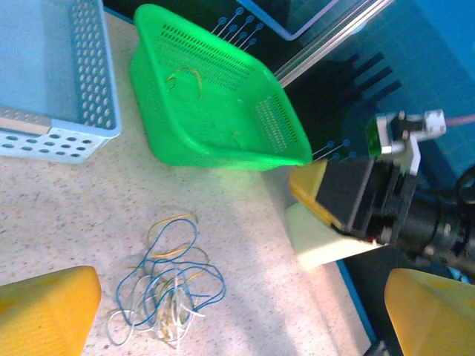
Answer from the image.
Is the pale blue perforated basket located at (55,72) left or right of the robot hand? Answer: left
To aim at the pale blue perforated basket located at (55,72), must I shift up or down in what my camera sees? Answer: up
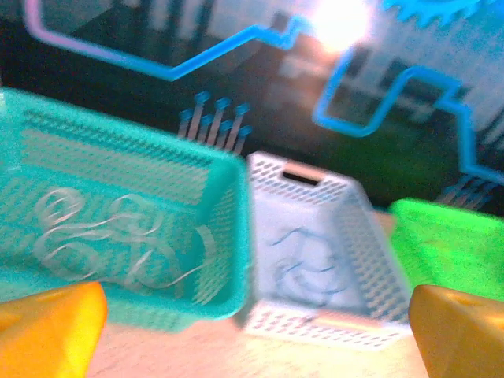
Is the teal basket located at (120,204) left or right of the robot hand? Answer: left
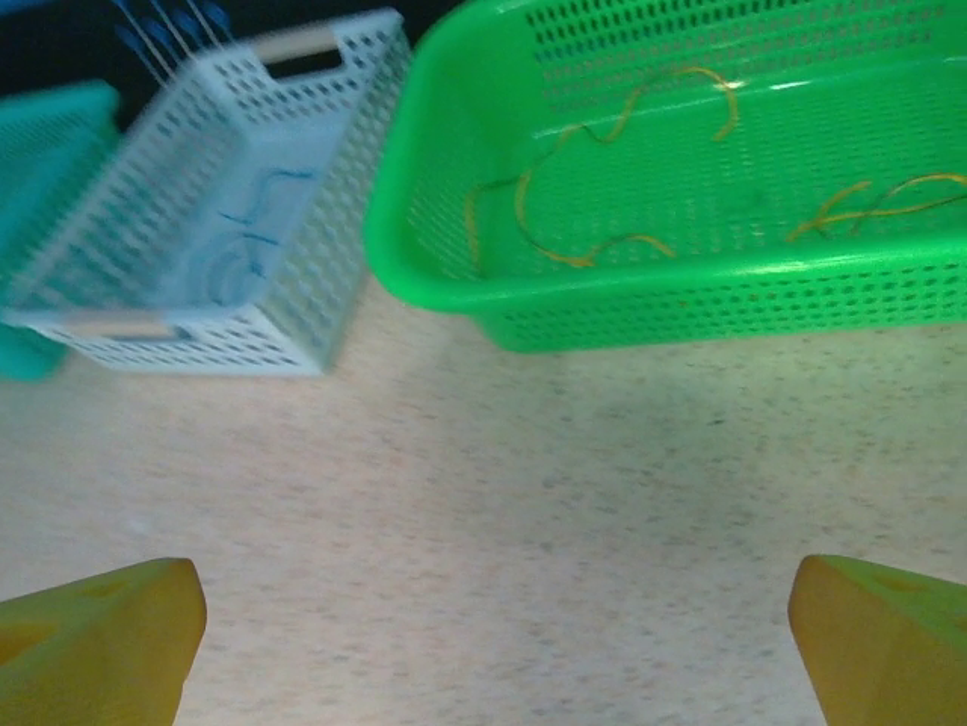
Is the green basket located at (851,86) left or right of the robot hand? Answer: right
